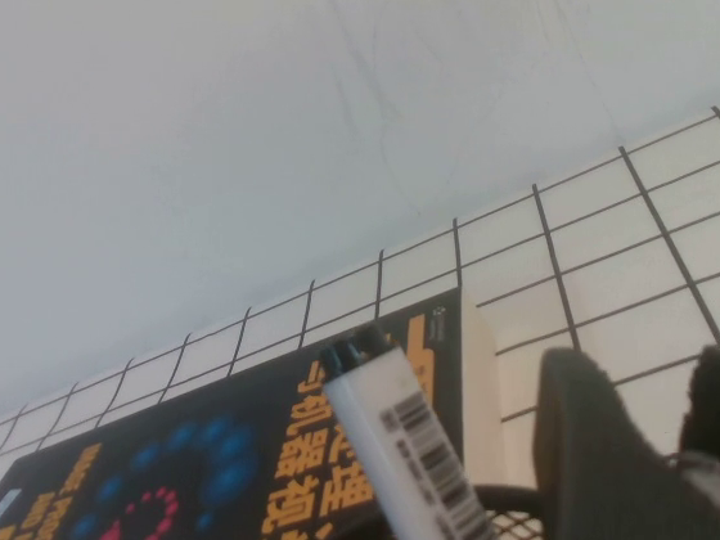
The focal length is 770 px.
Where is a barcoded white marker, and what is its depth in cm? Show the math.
Location: (428, 500)
Opposite edges: (367, 473), (445, 434)
Apparent span = √((445 - 367)² + (473 - 434)²) = 87 px
True span ≈ 1.5 cm
Depth = focal length × true span / apparent span = 770 × 1.5 / 87 = 13.3 cm
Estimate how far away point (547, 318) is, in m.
0.34
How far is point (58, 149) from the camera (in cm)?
46.8
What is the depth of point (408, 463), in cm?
13.0
